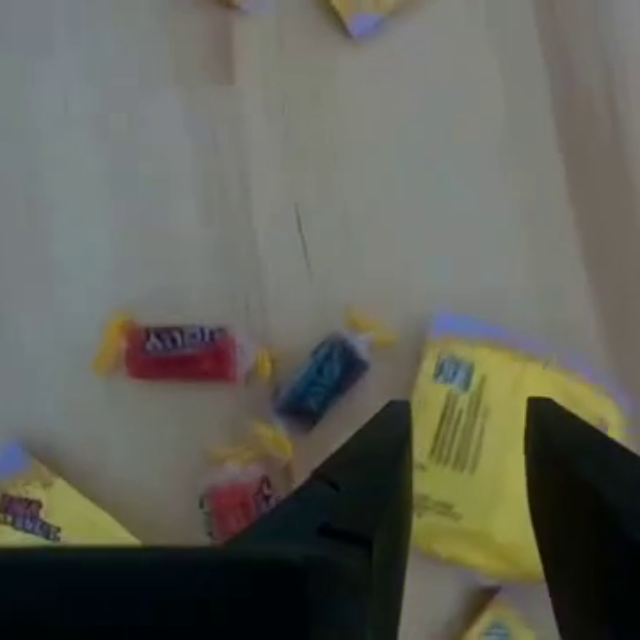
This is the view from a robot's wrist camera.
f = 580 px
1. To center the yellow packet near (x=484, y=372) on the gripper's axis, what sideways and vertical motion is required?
1.6 centimetres right and 2.3 centimetres down
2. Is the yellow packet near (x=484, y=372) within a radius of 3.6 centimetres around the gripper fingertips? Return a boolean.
false
